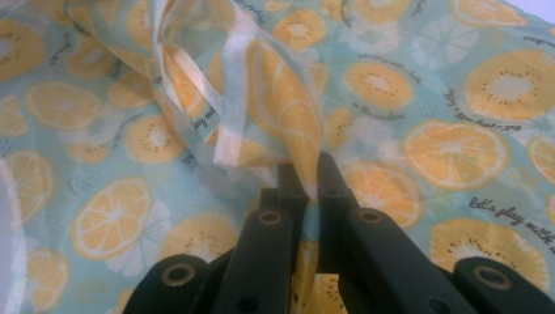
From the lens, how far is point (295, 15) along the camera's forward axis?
24.8cm

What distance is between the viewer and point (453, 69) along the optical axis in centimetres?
19.4

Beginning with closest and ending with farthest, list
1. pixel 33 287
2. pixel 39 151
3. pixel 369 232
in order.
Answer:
pixel 369 232 → pixel 33 287 → pixel 39 151

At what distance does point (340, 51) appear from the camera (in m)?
0.218

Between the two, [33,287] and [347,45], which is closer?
[33,287]

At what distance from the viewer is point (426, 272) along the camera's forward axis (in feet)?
0.171

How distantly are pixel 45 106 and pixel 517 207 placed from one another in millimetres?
295

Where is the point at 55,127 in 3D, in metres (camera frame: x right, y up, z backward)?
(-0.150, 0.020, -0.192)

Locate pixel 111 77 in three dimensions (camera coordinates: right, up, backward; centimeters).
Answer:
(-12.6, 6.0, -21.6)

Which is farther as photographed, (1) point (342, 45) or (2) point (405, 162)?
(1) point (342, 45)

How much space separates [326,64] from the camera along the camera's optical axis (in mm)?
213

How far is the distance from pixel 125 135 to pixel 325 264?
167 mm

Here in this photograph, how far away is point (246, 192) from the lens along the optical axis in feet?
0.506

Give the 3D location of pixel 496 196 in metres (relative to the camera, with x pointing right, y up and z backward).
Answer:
(0.113, -0.021, -0.145)

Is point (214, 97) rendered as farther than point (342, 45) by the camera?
No

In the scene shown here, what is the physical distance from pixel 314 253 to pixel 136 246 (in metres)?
0.111

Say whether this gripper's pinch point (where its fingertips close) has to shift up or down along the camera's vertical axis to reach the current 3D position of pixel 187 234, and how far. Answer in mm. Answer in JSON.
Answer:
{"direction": "down", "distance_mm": 35}

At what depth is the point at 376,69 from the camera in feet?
0.669

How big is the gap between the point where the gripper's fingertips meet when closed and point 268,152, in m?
0.015

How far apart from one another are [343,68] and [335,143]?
0.221ft

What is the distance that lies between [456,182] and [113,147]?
208 mm

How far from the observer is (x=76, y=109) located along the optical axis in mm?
202

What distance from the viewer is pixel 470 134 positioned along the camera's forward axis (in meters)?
0.168

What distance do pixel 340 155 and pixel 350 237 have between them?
106 millimetres

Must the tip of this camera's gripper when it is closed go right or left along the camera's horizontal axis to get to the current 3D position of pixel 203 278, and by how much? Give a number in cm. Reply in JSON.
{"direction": "left", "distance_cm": 2.3}

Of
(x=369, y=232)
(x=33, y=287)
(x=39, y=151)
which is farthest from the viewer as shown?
(x=39, y=151)

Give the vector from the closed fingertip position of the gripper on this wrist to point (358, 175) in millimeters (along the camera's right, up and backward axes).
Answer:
(37, -4, -48)
